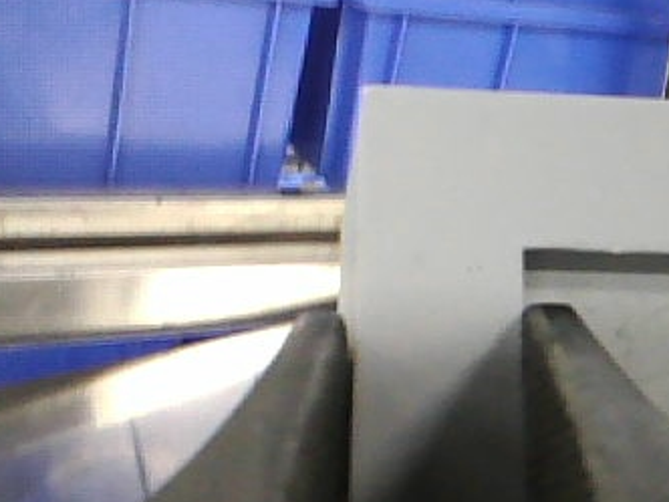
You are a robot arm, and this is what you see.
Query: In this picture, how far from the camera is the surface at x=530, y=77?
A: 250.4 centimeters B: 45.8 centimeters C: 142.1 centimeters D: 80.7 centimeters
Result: D
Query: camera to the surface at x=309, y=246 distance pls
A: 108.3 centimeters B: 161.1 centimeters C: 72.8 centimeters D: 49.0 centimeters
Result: C
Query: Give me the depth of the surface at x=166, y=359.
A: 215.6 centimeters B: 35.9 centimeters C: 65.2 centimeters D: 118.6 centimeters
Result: C
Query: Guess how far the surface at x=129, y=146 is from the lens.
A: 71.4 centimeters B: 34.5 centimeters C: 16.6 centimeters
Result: A
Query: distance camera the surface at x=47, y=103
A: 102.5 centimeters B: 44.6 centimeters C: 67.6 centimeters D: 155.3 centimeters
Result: C
